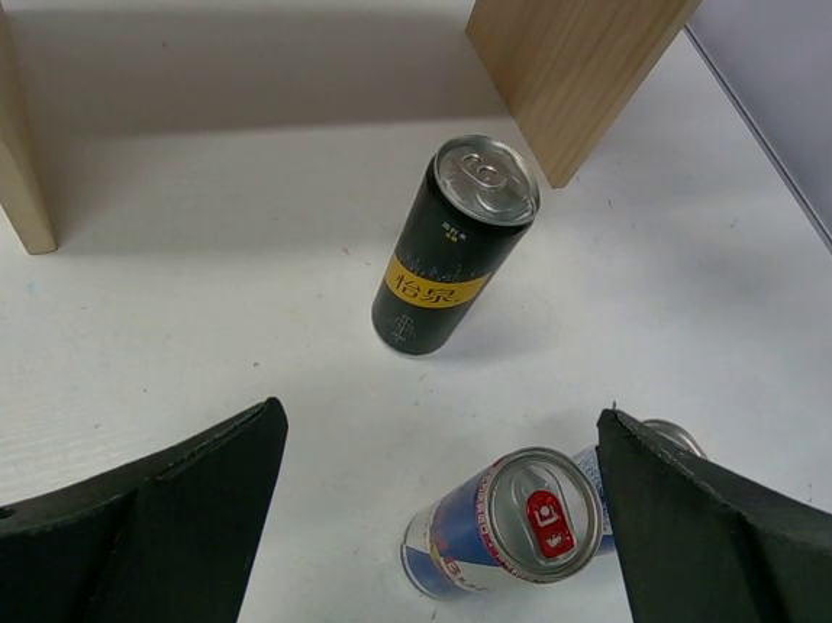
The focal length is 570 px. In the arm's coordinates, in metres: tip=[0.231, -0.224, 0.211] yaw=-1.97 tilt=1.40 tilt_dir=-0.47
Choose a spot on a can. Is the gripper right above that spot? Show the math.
Can: pixel (479, 199)
Going straight down, the gripper lands at: (320, 546)
Error right in the picture ≈ 0.031 m
Error up in the picture ≈ 0.132 m
Picture right, in the arm's axes = (cos(yaw), sin(yaw)) = (cos(-1.97), sin(-1.97)) = (-0.389, -0.921)
Picture up, in the arm's axes = (-sin(yaw), cos(yaw)) = (0.921, -0.389)
Move = error right × picture right + error up × picture up = 0.031 × (-0.389, -0.921) + 0.132 × (0.921, -0.389) = (0.110, -0.080) m
Goal = tip + move = (0.231, -0.224) + (0.110, -0.080) = (0.341, -0.304) m
Length of the move = √(0.110² + (-0.080)²) = 0.136 m
Lined up (within 0.02 m)? 0.136 ≥ 0.02, so no
